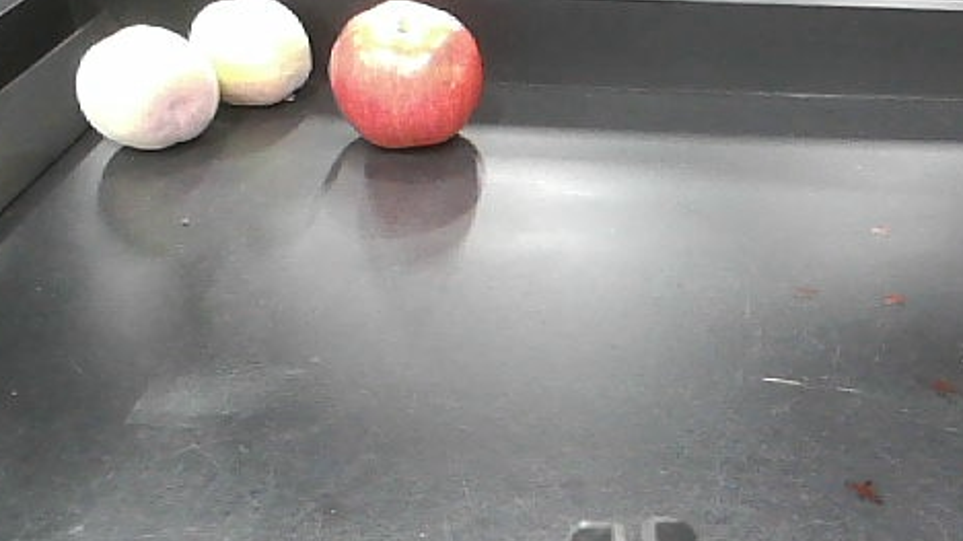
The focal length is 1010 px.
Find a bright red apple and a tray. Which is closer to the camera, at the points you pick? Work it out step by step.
Bright red apple: pixel (406, 62), depth: about 65.5 cm
Tray: pixel (313, 385), depth: about 49.7 cm
Comparison: 49.7 < 65.5
Closer: tray
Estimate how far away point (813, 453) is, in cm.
47.1
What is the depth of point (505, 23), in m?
0.778
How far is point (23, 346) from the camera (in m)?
0.514
